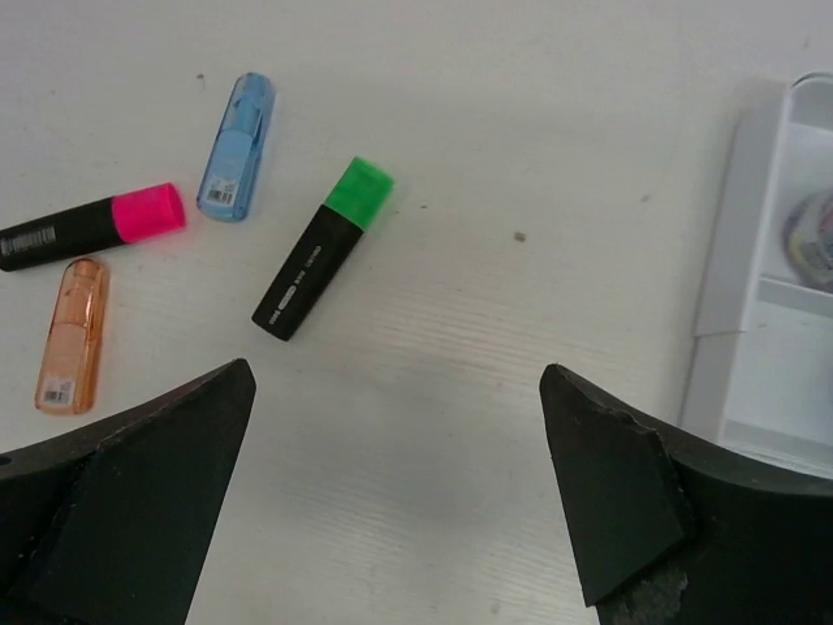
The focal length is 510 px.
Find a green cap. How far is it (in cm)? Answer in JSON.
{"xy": [357, 198], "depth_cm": 27.0}
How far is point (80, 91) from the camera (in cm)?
29.7
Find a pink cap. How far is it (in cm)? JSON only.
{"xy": [151, 211], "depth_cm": 27.1}
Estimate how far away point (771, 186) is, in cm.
23.7
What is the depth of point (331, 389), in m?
0.276
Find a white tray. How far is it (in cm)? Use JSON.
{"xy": [759, 397], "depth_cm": 26.5}
